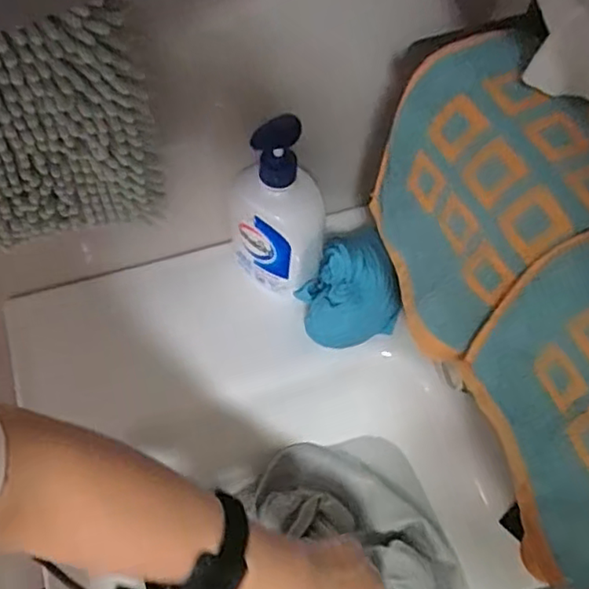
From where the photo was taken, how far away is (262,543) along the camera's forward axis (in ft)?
1.35

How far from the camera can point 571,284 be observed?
0.34 meters

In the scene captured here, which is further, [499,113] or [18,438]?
[499,113]

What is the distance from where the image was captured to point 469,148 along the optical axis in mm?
384

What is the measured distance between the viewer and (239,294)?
25.58 inches

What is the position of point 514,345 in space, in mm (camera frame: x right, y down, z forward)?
(133, 31, 377)

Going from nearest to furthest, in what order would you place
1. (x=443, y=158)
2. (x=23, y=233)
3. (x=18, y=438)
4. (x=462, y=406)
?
(x=18, y=438) → (x=443, y=158) → (x=23, y=233) → (x=462, y=406)

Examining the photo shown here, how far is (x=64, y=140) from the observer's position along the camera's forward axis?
0.41 m

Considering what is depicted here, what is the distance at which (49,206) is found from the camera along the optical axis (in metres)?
0.46

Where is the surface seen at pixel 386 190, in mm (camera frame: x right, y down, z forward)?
(70, -79, 475)

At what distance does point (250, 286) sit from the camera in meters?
0.65

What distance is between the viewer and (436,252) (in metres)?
0.43

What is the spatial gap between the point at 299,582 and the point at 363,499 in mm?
180

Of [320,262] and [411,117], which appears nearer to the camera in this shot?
[411,117]

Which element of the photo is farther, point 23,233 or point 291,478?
point 291,478

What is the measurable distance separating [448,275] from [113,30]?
26.3 cm

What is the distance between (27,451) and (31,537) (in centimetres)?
4.4

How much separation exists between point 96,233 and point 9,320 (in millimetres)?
129

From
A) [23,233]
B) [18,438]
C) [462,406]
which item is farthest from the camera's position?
[462,406]

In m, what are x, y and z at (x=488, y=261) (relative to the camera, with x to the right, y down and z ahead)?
(0.119, -0.020, 0.383)

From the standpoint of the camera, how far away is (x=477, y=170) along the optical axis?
380mm

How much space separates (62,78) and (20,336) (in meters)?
0.31

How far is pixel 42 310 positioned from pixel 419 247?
1.237 feet
